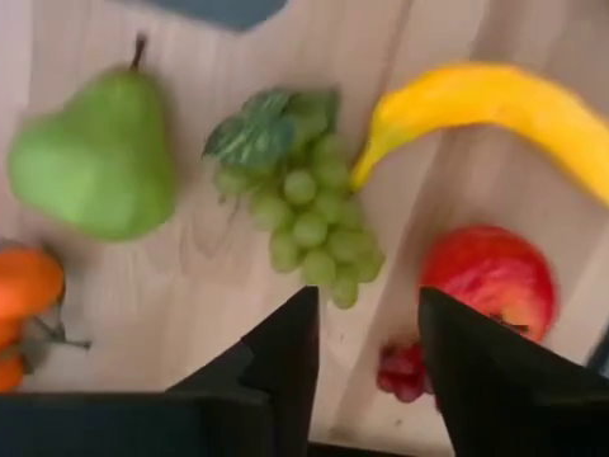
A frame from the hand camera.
Tell me the sideways offset of the banana located at x=477, y=93 relative to the end effector. [centimetres]
right 6.8

Before grasping the red fruit located at x=486, y=267, should you move the gripper right?
Yes.

Should the gripper go up or down in the onboard camera view so it's aimed squarely at the banana located at x=477, y=93?
up

How far ahead along the tool axis is the red fruit located at x=486, y=267 from the TCP? [centimetres] Digits only.
10.9

How far past the fingertips, in the pointing direction, is the banana located at x=477, y=93? [centimetres] Digits only.
13.4

